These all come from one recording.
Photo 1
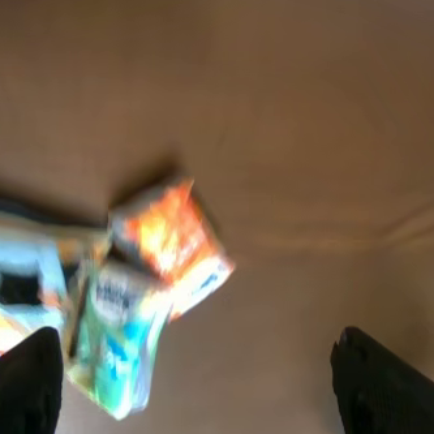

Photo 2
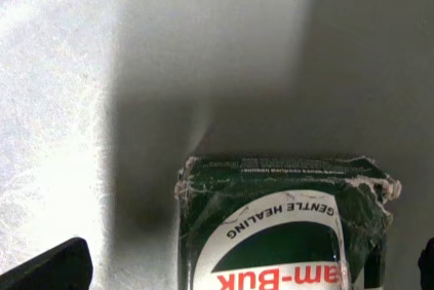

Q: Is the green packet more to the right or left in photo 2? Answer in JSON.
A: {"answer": "right"}
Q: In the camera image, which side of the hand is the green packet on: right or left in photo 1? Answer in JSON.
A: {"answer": "left"}
